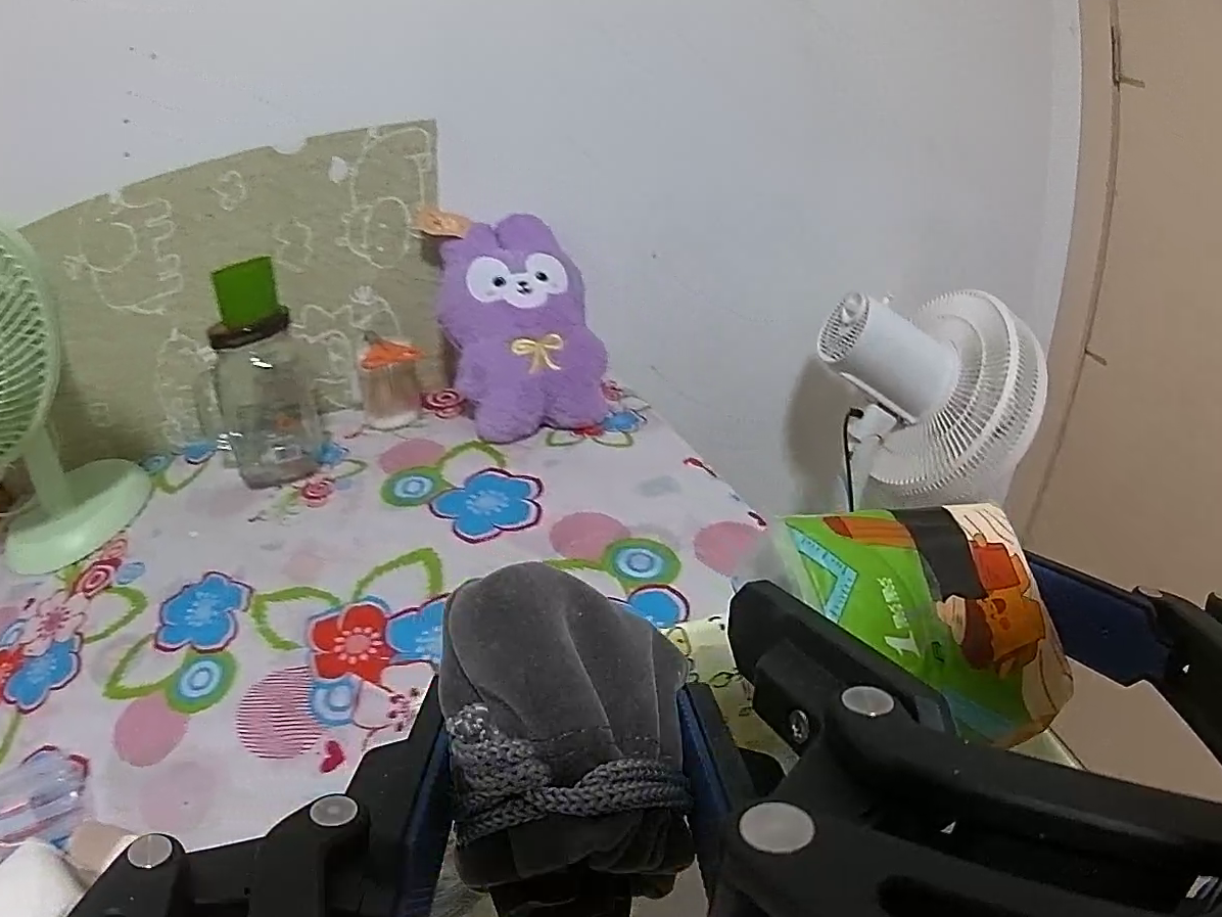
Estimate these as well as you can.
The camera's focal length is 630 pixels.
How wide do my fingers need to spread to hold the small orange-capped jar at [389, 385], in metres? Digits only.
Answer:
0.058
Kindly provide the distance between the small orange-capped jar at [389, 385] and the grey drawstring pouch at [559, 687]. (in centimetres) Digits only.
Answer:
50.4
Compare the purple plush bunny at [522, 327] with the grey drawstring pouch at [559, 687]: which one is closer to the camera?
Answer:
grey drawstring pouch
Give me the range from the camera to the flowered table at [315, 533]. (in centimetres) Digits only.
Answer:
43.8
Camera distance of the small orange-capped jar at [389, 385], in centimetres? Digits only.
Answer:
54.6
